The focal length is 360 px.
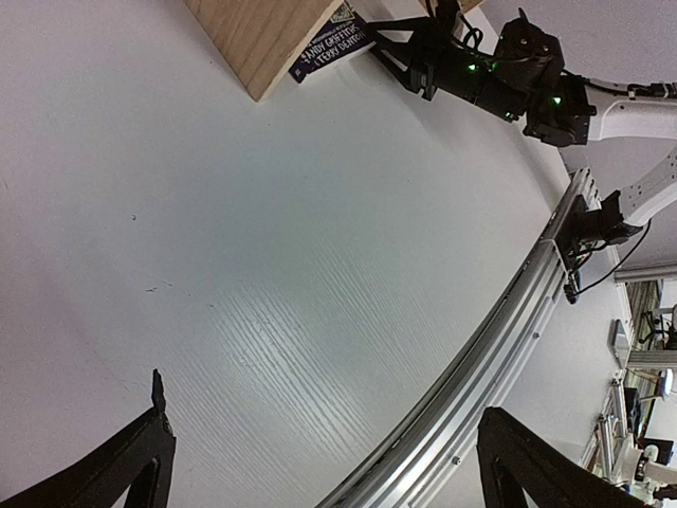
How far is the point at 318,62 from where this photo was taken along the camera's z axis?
35.6 centimetres

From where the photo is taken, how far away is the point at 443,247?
1.434 feet

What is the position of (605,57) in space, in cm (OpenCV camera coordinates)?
(56.6, -38.9, 51.5)

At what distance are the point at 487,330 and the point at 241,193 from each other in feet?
1.210

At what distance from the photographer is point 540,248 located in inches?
22.02

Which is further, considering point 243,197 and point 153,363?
point 243,197

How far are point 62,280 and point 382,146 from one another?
0.358 metres

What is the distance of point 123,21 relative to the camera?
10.91 inches

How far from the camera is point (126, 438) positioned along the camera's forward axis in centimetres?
7.1

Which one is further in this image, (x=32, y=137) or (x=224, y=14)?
(x=224, y=14)

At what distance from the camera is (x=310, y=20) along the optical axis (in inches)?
8.98

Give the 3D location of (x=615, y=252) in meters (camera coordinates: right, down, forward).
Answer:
(0.762, 0.012, 0.752)

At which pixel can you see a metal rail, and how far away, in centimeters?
(497, 349), 45.4 centimeters

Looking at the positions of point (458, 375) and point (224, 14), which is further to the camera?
point (458, 375)

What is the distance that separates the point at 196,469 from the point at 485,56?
0.499 m

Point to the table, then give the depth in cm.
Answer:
(323, 423), 32.8 cm

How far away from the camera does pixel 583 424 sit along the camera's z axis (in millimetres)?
600

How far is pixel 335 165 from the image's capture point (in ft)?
1.229

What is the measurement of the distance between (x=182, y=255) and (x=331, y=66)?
255 mm
